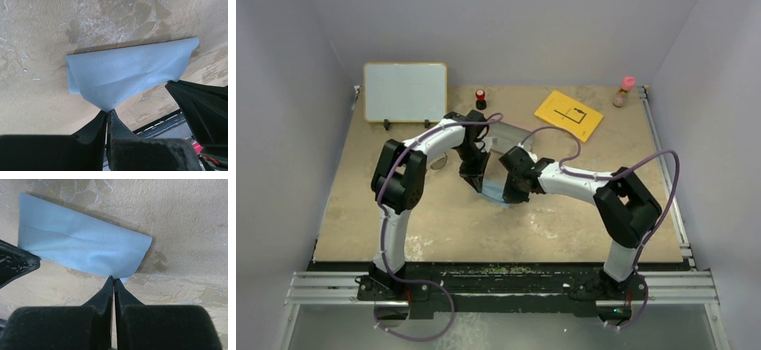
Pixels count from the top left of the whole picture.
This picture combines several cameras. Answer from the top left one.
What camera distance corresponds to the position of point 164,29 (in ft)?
0.42

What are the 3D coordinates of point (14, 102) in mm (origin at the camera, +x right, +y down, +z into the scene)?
(-97, 15, 131)

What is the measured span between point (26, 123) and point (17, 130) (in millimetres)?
17

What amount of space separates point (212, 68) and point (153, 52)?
6.21 inches

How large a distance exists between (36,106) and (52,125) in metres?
0.05

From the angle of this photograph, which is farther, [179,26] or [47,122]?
[47,122]

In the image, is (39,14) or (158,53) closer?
(39,14)

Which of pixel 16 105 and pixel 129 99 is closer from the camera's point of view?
pixel 16 105

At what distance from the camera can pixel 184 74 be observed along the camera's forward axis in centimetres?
21.2

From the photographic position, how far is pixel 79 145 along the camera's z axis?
0.04 metres

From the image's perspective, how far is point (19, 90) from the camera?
0.12 meters

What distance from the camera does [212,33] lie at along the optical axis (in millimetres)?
160

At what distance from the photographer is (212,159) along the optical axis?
14.0cm

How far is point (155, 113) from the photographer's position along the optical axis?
302mm

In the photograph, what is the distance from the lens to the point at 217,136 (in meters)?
0.14

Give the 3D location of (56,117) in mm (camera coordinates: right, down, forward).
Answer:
(-75, 39, 176)

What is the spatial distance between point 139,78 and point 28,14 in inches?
4.16
